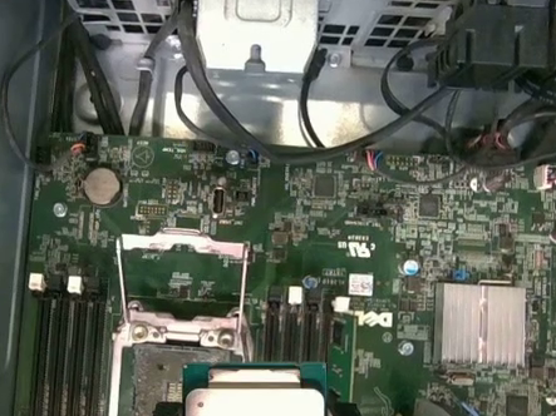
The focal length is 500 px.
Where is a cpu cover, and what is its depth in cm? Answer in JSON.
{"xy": [183, 241], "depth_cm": 22.9}
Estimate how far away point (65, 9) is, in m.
0.28
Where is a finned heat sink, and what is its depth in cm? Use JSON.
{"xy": [481, 323], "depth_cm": 25.9}
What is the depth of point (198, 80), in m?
0.21
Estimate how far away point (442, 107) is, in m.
0.28
